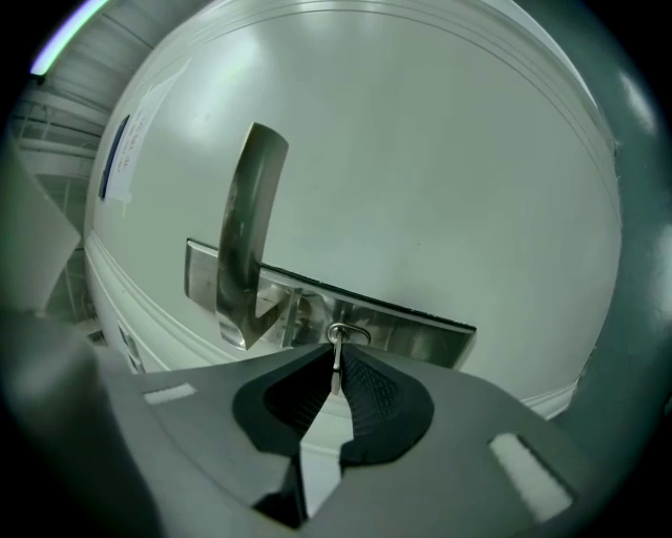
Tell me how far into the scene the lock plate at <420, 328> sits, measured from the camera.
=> about 12.5 cm
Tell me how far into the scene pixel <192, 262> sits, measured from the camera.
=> about 12.8 cm
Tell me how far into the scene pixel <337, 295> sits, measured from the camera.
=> about 12.6 cm
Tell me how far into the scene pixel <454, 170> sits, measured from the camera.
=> about 10.0 cm
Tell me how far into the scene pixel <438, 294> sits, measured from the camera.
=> about 12.1 cm
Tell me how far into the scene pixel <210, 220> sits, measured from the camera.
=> about 12.3 cm
